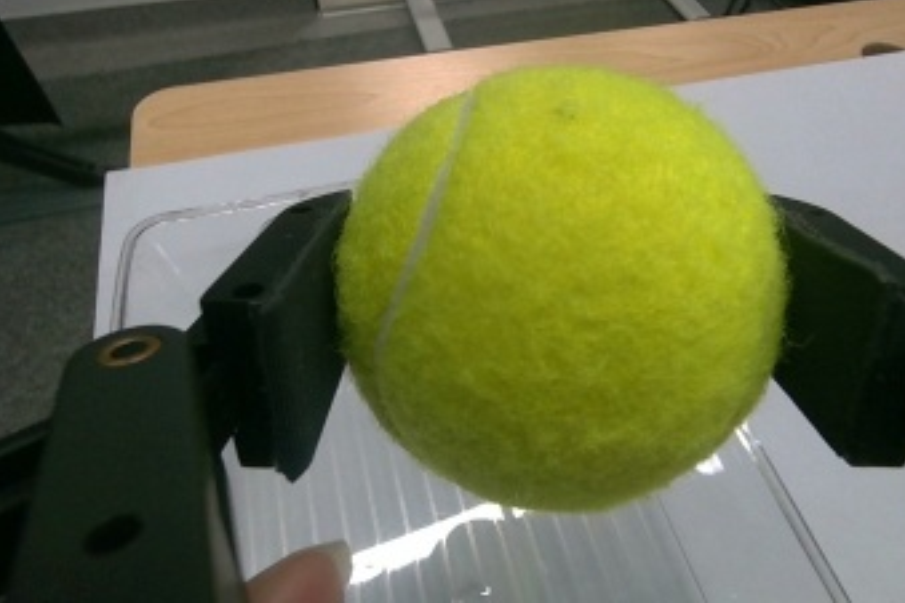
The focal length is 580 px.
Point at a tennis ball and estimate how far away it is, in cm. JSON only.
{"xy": [561, 284], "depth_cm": 7.6}
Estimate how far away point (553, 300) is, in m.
0.076
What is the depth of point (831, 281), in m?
0.087
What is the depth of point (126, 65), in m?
1.411
